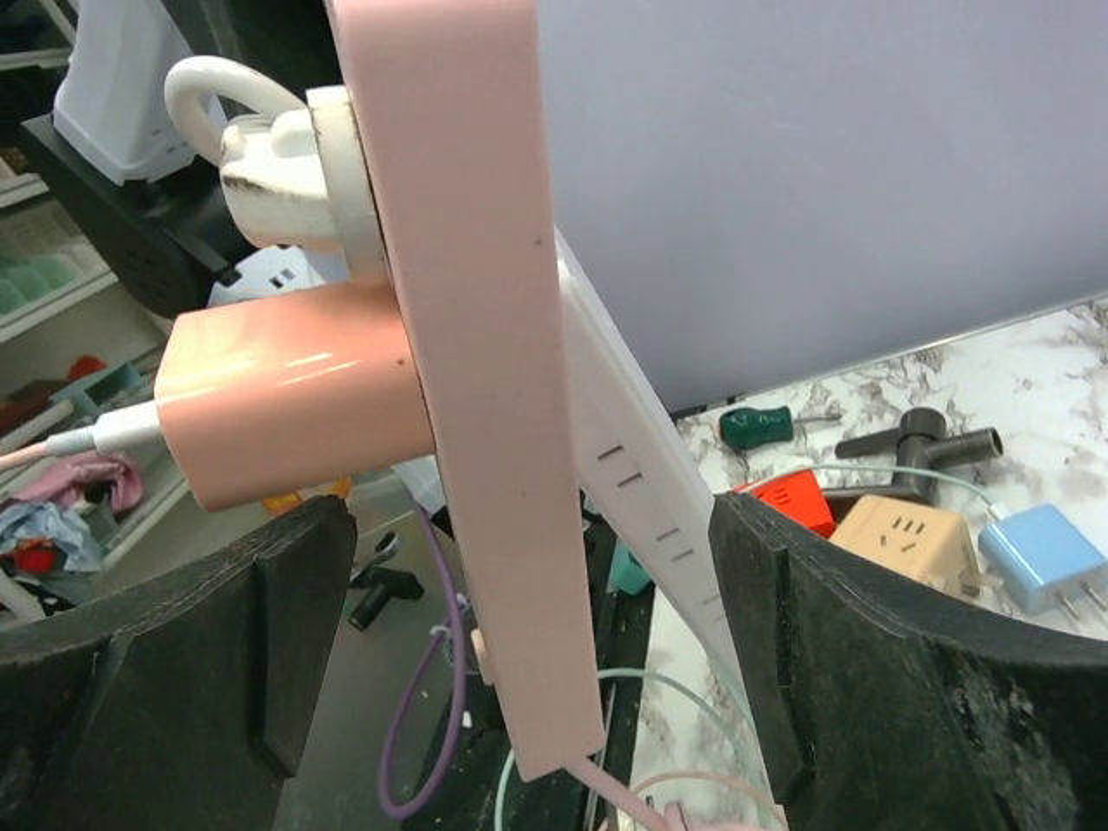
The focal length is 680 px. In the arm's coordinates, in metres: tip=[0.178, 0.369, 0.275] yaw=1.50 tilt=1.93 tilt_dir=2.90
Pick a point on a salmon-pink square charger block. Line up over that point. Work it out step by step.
Salmon-pink square charger block: pixel (295, 407)
Where the gripper would land: (567, 572)
Gap right in the image ≈ -0.019 m
Gap up in the image ≈ -0.022 m (measured in the arm's xy plane; from this camera angle, the point appears above the landing spot)
Image right, in the arm's axes = (cos(yaw), sin(yaw)) = (cos(1.50), sin(1.50)) = (0.071, 0.997)
Image up, in the arm's axes = (-sin(yaw), cos(yaw)) = (-0.997, 0.071)
Move = gap right × image right + gap up × image up = -0.019 × (0.071, 0.997) + (-0.022) × (-0.997, 0.071) = (0.021, -0.021) m
New position = tip + move = (0.178, 0.369) + (0.021, -0.021) = (0.199, 0.348) m
Length of the move = √(0.021² + (-0.021)²) = 0.030 m
Already lined up (within 0.02 m)? 0.030 ≥ 0.02, so no
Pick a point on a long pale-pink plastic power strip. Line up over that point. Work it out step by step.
Long pale-pink plastic power strip: pixel (468, 347)
Where the gripper would land: (567, 572)
Gap right in the image ≈ 0.009 m (measured in the arm's xy plane; from this camera angle, the point appears left of the landing spot)
Gap up in the image ≈ -0.013 m (measured in the arm's xy plane; from this camera angle, the point appears above the landing spot)
Image right, in the arm's axes = (cos(yaw), sin(yaw)) = (cos(1.50), sin(1.50)) = (0.071, 0.997)
Image up, in the arm's axes = (-sin(yaw), cos(yaw)) = (-0.997, 0.071)
Move = gap right × image right + gap up × image up = 0.009 × (0.071, 0.997) + (-0.013) × (-0.997, 0.071) = (0.014, 0.008) m
New position = tip + move = (0.178, 0.369) + (0.014, 0.008) = (0.192, 0.377) m
Length of the move = √(0.014² + 0.008²) = 0.016 m
Already lined up (within 0.02 m)? 0.016 < 0.02, so yes
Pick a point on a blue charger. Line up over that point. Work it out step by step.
Blue charger: pixel (1039, 563)
Where the gripper would land: (567, 572)
Gap right in the image ≈ 0.172 m
Gap up in the image ≈ 0.146 m
Image right, in the arm's axes = (cos(yaw), sin(yaw)) = (cos(1.50), sin(1.50)) = (0.071, 0.997)
Image up, in the arm's axes = (-sin(yaw), cos(yaw)) = (-0.997, 0.071)
Move = gap right × image right + gap up × image up = 0.172 × (0.071, 0.997) + 0.146 × (-0.997, 0.071) = (-0.133, 0.182) m
New position = tip + move = (0.178, 0.369) + (-0.133, 0.182) = (0.045, 0.551) m
Length of the move = √((-0.133)² + 0.182²) = 0.225 m
Already lined up (within 0.02 m)? 0.225 ≥ 0.02, so no
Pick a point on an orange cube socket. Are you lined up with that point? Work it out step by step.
Orange cube socket: pixel (897, 528)
Where the gripper would land: (567, 572)
Gap right in the image ≈ 0.117 m
Gap up in the image ≈ 0.172 m
Image right, in the arm's axes = (cos(yaw), sin(yaw)) = (cos(1.50), sin(1.50)) = (0.071, 0.997)
Image up, in the arm's axes = (-sin(yaw), cos(yaw)) = (-0.997, 0.071)
Move = gap right × image right + gap up × image up = 0.117 × (0.071, 0.997) + 0.172 × (-0.997, 0.071) = (-0.163, 0.129) m
New position = tip + move = (0.178, 0.369) + (-0.163, 0.129) = (0.015, 0.498) m
Length of the move = √((-0.163)² + 0.129²) = 0.208 m
Lined up (within 0.02 m)? 0.208 ≥ 0.02, so no
